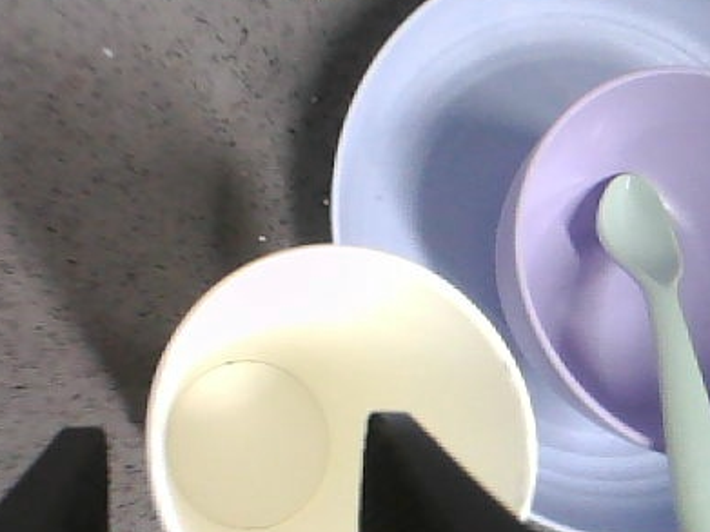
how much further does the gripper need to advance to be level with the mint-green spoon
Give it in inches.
8.4 inches

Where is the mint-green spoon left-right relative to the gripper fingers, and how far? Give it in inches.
6.0 inches right

